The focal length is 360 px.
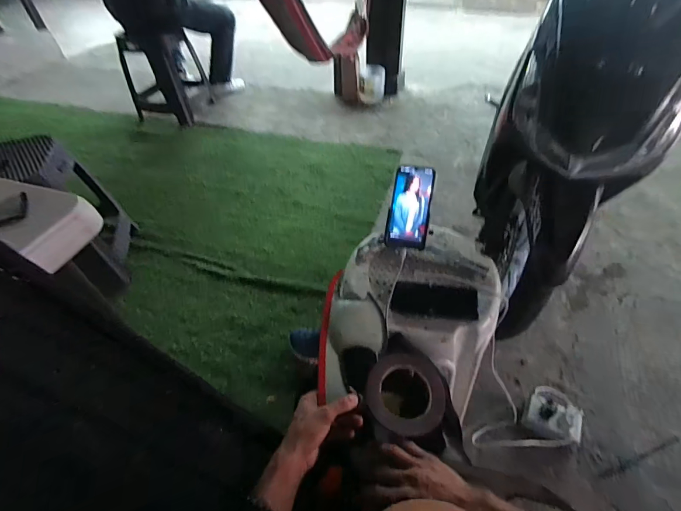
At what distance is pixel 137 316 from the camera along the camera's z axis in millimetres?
1295

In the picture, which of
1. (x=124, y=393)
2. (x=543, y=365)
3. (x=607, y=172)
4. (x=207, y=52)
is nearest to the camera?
(x=124, y=393)

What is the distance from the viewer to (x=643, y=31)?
2.239 ft

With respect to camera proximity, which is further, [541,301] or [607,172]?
[541,301]

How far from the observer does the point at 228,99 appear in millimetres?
2395

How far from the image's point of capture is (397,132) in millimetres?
1937

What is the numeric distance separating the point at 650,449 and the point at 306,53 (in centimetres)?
158.3

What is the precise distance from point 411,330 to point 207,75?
2318 mm

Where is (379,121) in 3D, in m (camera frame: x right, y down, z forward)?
(0.223, -0.774, 2.072)

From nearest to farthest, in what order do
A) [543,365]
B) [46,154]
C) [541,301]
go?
1. [541,301]
2. [543,365]
3. [46,154]

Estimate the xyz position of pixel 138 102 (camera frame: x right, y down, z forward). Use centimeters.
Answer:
(-126.6, -95.8, 225.3)

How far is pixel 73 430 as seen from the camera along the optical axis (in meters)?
0.315

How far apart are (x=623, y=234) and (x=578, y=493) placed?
0.967m

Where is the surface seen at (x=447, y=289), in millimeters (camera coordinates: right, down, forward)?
(204, 65, 685)

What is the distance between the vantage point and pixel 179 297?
132.8 centimetres

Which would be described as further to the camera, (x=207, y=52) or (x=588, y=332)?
(x=207, y=52)

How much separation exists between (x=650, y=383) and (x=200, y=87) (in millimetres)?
2814

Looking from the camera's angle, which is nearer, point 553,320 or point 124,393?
point 124,393

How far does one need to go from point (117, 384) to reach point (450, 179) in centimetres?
155.9

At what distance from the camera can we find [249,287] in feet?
4.323

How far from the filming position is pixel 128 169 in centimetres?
202.7

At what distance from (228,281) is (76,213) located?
0.859 meters

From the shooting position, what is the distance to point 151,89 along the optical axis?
7.810 feet
